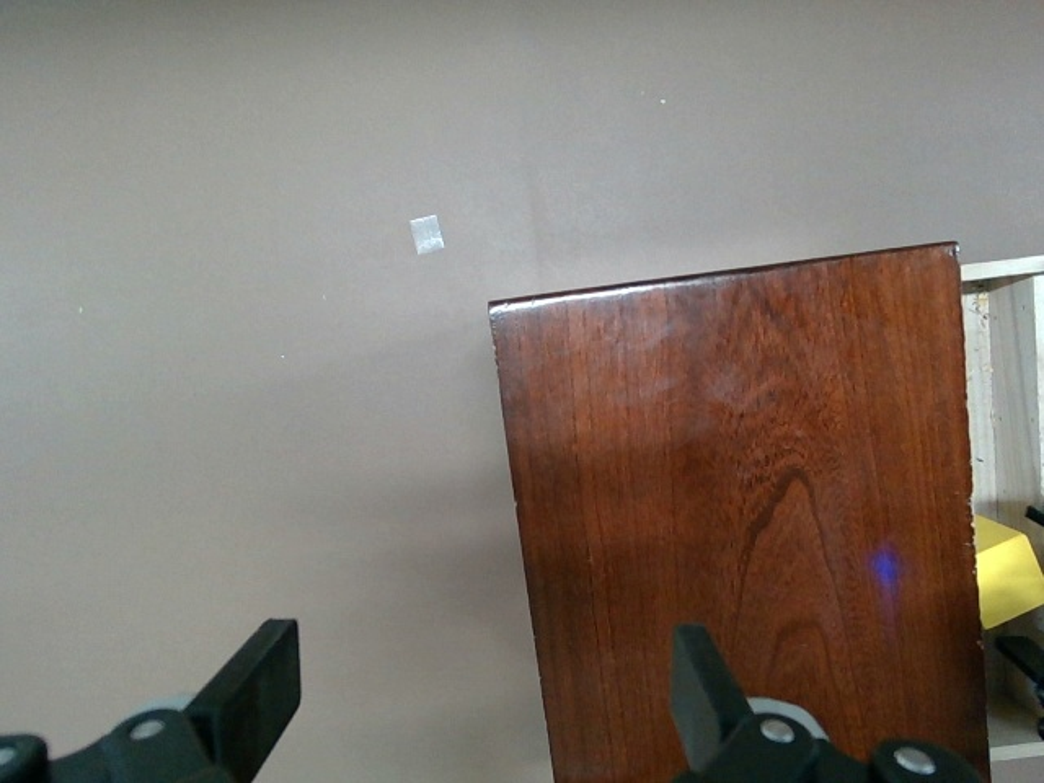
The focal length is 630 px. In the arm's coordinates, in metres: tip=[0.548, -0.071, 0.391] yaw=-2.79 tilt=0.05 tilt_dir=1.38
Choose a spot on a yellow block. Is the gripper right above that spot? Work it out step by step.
Yellow block: pixel (1005, 561)
Spot straight below the gripper: (516, 468)
Error right in the picture ≈ 0.303 m
Error up in the picture ≈ -0.077 m
Picture right, in the arm's axes = (cos(yaw), sin(yaw)) = (cos(-2.79), sin(-2.79)) = (-0.939, -0.344)
Picture up, in the arm's axes = (-sin(yaw), cos(yaw)) = (0.344, -0.939)
Move = error right × picture right + error up × picture up = 0.303 × (-0.939, -0.344) + (-0.077) × (0.344, -0.939) = (-0.311, -0.032) m
Goal = tip + move = (0.548, -0.071) + (-0.311, -0.032) = (0.237, -0.103) m
Distance to move = √((-0.311)² + (-0.032)²) = 0.313 m
Lined up (within 0.02 m)? 0.313 ≥ 0.02, so no
